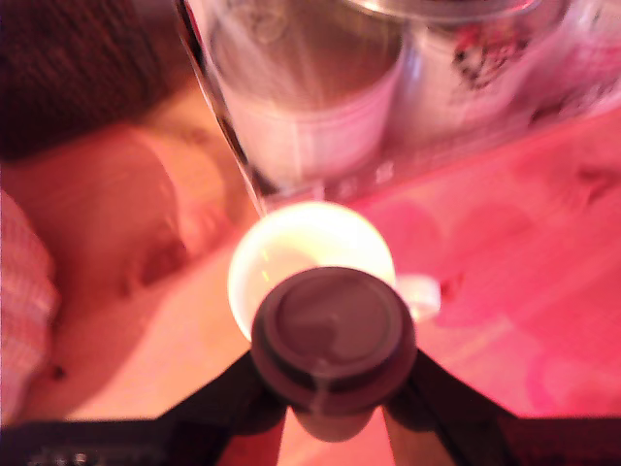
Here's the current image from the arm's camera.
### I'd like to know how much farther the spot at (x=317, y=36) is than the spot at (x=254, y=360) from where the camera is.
13.7 centimetres

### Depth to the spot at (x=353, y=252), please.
23.8 centimetres

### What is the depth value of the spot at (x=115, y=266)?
30.1 centimetres

